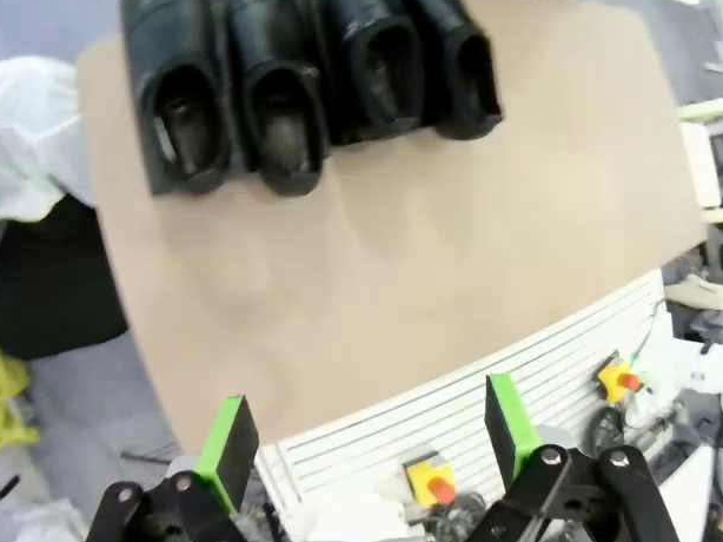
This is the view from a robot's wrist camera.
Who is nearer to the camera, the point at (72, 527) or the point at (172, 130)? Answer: the point at (172, 130)
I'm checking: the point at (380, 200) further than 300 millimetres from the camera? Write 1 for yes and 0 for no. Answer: 1
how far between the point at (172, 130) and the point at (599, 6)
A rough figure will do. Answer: 913 millimetres
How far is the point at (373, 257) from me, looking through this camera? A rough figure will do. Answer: 569 millimetres
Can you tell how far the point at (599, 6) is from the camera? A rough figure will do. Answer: 717 millimetres
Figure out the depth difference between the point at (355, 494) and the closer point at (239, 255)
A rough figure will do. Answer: 167 millimetres
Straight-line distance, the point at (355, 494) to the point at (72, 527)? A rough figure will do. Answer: 1346 millimetres
